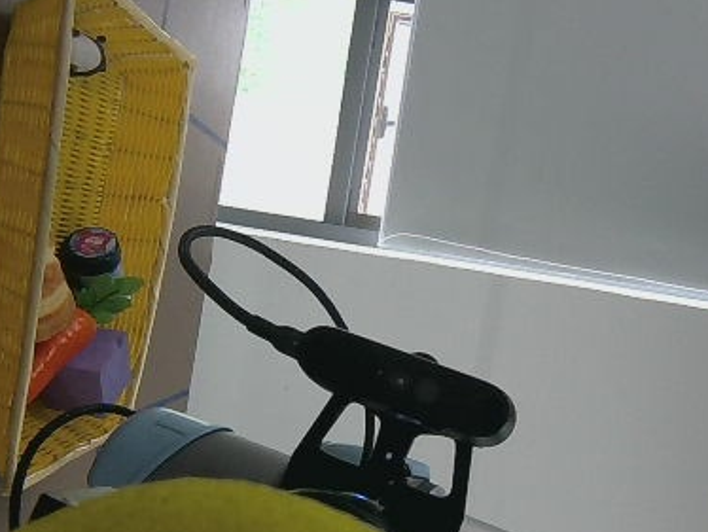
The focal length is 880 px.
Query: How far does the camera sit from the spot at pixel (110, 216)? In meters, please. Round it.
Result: Roughly 0.91 meters.
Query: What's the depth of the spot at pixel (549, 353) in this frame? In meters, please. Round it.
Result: Roughly 2.54 meters.
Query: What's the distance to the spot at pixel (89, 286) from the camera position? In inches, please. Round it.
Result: Roughly 33 inches.
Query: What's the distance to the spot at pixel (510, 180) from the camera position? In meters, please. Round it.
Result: Roughly 2.71 meters.
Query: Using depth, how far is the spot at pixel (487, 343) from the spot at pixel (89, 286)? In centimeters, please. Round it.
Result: Roughly 184 centimeters.
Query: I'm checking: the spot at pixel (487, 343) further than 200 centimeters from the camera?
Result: Yes.
